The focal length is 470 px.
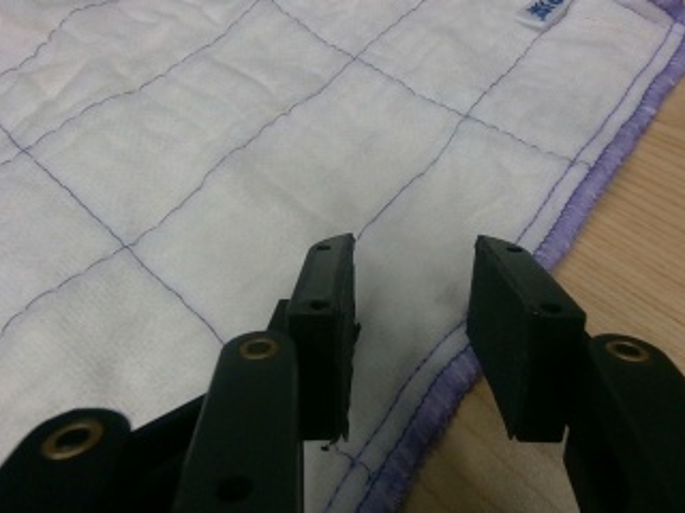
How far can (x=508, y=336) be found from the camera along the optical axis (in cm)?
7.5

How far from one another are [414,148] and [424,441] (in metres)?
0.083

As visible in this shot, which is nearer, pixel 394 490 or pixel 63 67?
pixel 394 490

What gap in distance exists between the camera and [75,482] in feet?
0.168

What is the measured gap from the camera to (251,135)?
14.5cm

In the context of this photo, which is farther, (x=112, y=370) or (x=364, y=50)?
(x=364, y=50)

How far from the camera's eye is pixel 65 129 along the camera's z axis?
149 millimetres

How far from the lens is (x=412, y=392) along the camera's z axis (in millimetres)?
103

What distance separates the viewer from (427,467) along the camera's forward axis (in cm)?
9.5

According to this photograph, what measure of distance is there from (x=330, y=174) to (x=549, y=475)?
93 millimetres

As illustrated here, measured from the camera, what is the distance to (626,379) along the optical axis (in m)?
0.058

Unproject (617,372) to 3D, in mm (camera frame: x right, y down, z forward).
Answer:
(37, 16, 60)

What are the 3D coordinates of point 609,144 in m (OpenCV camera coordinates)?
(0.082, -0.034, 0.138)

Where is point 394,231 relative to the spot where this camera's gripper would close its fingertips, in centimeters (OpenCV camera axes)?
(-0.1, -1.3, 1.3)

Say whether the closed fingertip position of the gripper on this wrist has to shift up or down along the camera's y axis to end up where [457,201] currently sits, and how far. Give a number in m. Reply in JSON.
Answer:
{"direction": "up", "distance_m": 0.022}

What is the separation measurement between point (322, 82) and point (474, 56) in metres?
0.054

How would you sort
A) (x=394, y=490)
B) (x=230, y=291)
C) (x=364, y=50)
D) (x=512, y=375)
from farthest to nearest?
(x=364, y=50) > (x=230, y=291) > (x=394, y=490) > (x=512, y=375)

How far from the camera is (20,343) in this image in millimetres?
113

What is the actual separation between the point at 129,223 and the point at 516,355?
106 mm

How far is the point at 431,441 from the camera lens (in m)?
0.098

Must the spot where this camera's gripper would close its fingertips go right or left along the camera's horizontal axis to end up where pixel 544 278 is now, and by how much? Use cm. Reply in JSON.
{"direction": "right", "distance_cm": 1.9}

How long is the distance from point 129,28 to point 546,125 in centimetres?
15.2

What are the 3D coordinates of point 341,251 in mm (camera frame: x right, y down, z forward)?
(0, -1, 90)

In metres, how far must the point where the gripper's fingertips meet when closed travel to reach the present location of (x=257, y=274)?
0.037

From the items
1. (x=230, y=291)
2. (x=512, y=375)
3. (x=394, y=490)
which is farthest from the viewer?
(x=230, y=291)

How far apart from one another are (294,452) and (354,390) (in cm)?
5.4
